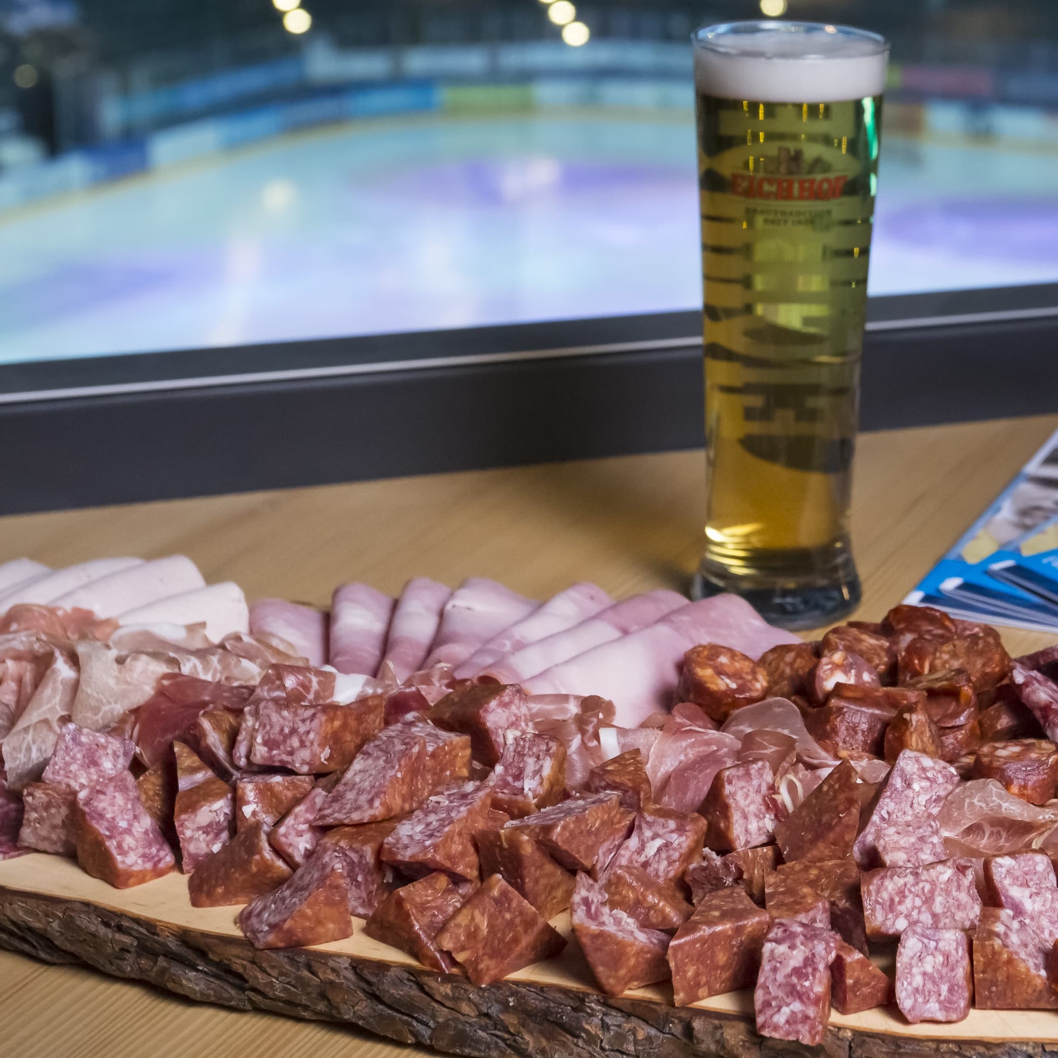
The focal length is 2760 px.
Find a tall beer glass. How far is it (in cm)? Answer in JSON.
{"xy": [781, 304], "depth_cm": 88.3}
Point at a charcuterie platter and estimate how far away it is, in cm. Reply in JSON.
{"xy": [796, 863], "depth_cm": 72.6}
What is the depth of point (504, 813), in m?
0.741
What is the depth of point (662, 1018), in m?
0.694
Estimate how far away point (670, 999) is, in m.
0.696
